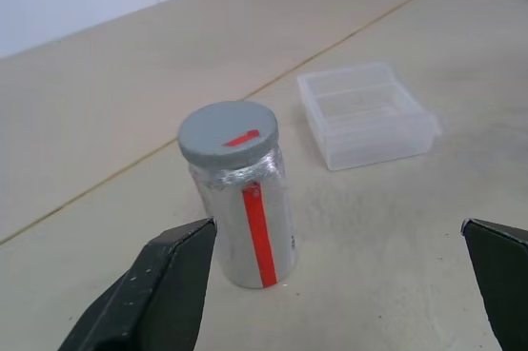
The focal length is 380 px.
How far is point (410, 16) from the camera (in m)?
0.566
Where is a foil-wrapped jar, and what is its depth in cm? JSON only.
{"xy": [227, 141], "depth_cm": 17.5}
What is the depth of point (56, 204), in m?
0.310
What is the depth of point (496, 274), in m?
0.088
